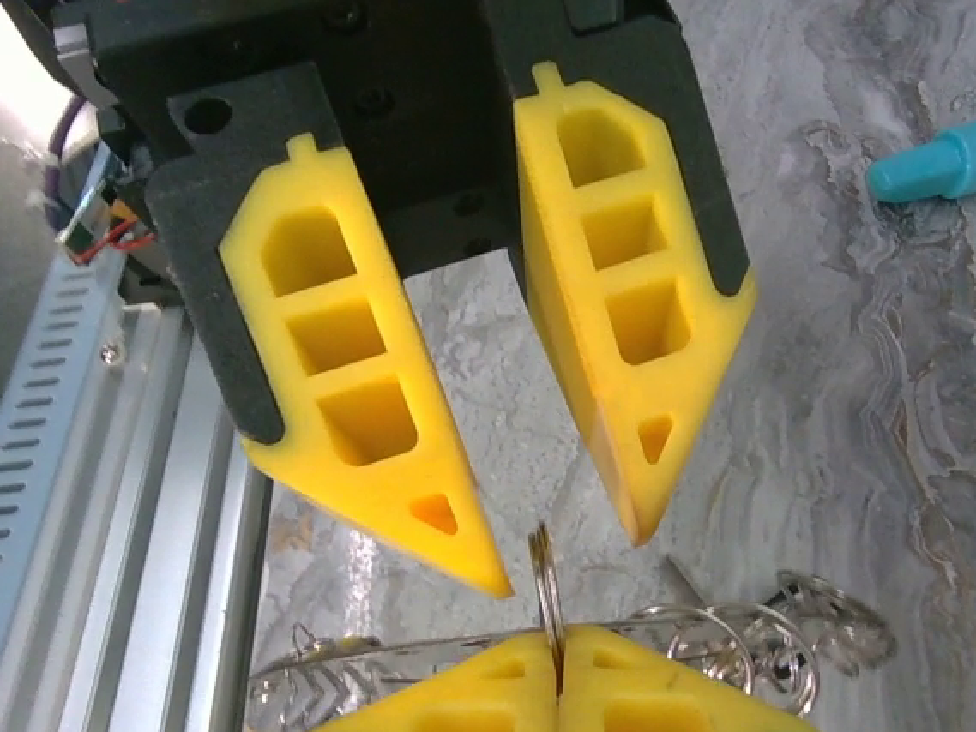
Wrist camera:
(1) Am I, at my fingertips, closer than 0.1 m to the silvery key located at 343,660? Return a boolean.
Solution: false
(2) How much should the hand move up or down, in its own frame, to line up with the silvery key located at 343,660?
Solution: 0.112 m down
